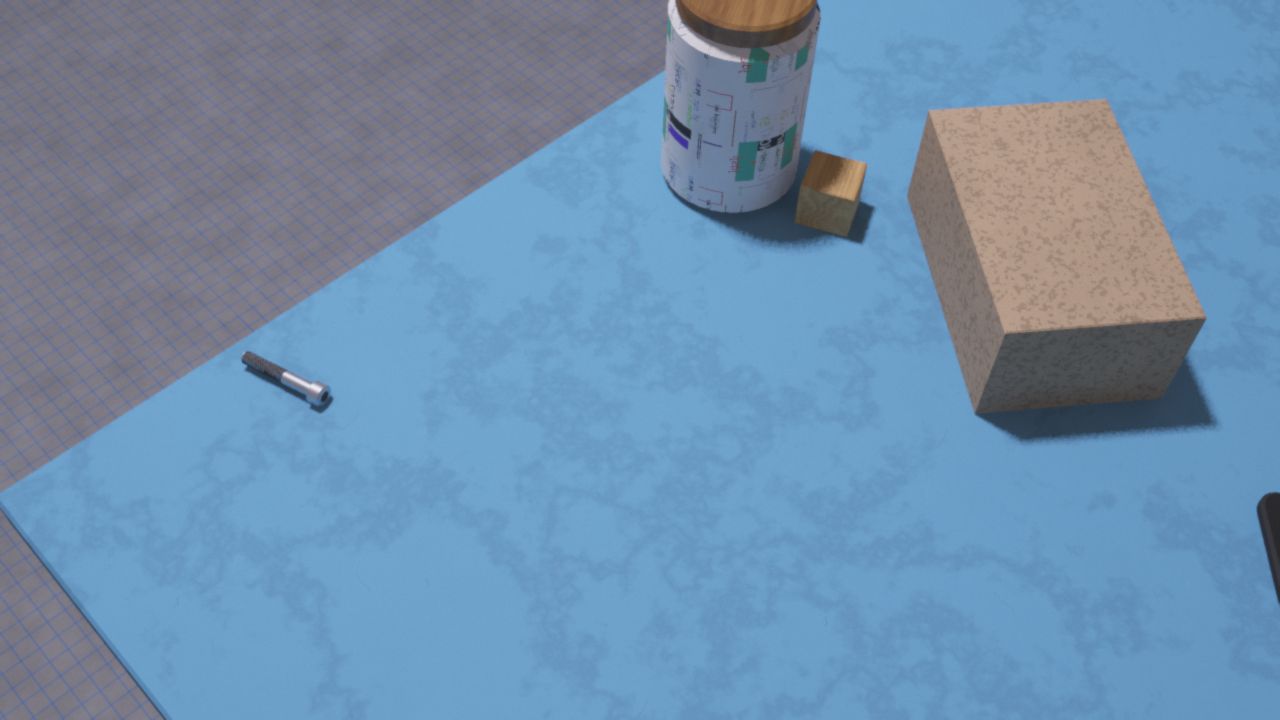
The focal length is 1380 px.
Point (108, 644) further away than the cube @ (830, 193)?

No

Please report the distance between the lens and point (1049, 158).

Roughly 767 mm

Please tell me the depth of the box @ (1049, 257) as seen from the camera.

Roughly 723 mm

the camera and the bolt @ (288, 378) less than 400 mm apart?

No

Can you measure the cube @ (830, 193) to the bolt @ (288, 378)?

Roughly 324 mm

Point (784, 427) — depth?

Roughly 742 mm

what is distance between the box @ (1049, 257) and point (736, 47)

Roughly 199 mm

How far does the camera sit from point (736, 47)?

Roughly 733 mm

